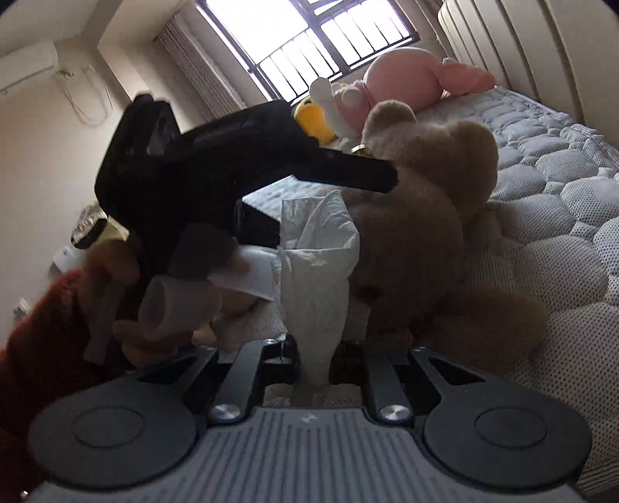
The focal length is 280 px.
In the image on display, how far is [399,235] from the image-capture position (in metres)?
0.15

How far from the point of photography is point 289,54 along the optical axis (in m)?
1.99

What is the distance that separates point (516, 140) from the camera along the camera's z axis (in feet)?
0.96

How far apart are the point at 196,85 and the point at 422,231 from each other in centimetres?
288.3

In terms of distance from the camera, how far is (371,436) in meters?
0.05

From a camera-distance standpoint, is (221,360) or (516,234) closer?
(221,360)

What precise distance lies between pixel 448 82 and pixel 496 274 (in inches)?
27.46

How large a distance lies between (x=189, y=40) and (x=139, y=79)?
634 mm

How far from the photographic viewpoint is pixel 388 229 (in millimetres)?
146

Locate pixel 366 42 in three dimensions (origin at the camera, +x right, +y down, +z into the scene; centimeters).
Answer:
(45.6, -173.5, 175.8)

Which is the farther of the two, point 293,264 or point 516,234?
point 516,234

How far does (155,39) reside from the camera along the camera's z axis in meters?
1.96

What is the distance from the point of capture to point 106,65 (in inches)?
59.40

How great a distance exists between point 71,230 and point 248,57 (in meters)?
2.03

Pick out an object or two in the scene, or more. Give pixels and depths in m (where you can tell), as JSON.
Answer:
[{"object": "window", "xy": [309, 39]}, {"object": "white tissue", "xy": [317, 266], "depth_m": 0.098}, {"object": "yellow toy", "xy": [315, 120], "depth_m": 1.022}]

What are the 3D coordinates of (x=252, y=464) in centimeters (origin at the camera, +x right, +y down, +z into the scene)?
(-1.0, 3.6, 4.1)

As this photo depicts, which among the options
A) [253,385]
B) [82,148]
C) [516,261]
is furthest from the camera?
[82,148]

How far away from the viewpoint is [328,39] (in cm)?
181.3
